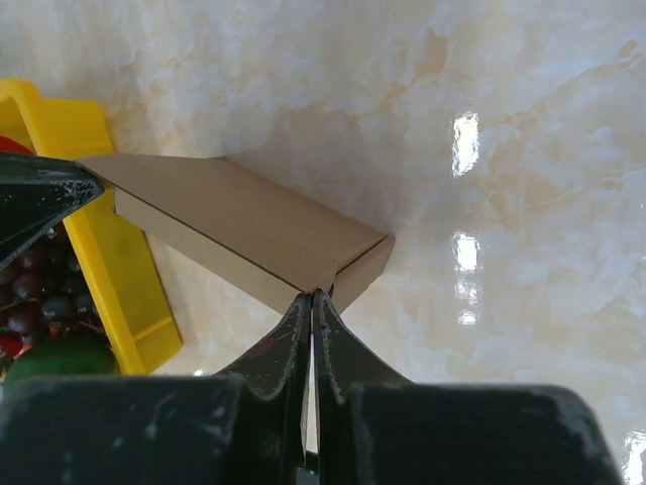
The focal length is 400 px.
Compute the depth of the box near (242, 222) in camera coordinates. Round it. about 7 inches
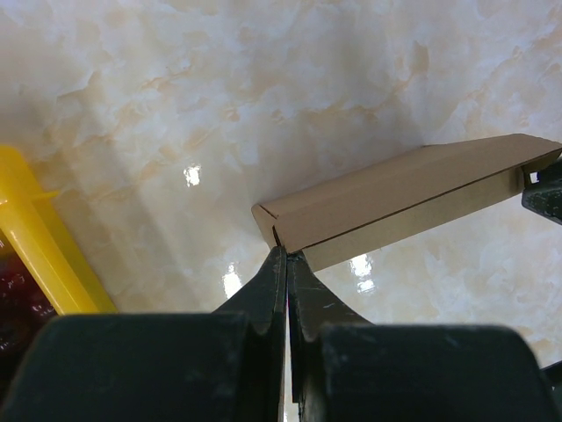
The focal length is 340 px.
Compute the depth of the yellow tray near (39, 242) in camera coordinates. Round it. about 6 inches
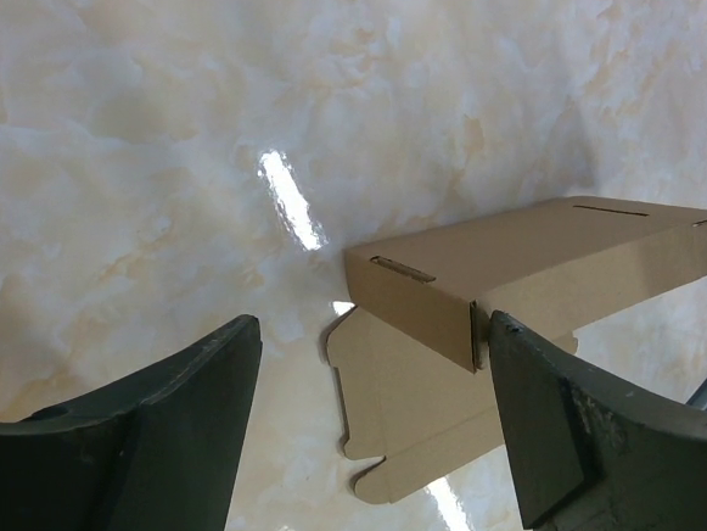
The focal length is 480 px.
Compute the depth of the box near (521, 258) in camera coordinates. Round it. about 7 inches
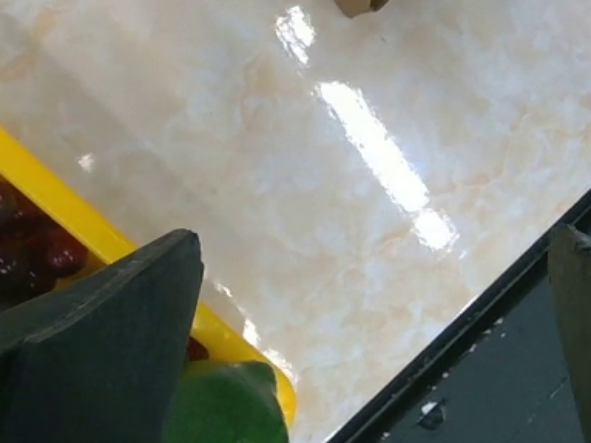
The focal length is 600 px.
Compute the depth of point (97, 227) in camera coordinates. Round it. about 9 inches
